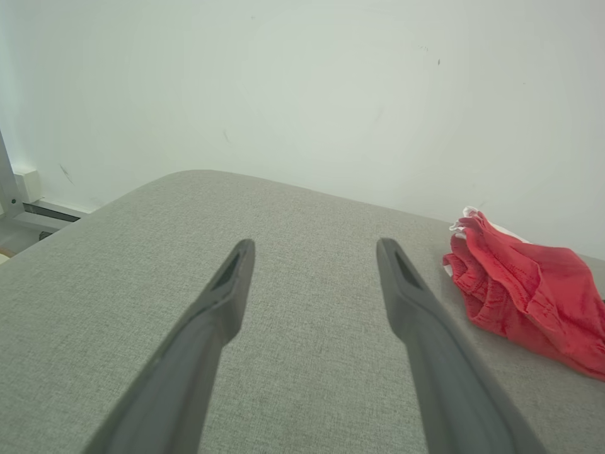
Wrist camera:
Say the depth of the spot at column 273, row 316. (in centimeters) Leave out the unit.

26.6

Tell me if the spot at column 265, row 42 is beyond 40 cm from the camera.

Yes.

Report the depth value at the spot at column 399, row 374. (in centimeters) Leave out the unit.

23.2

Who is nearer to the camera, the spot at column 496, row 215 or the spot at column 130, row 264?

spot at column 130, row 264

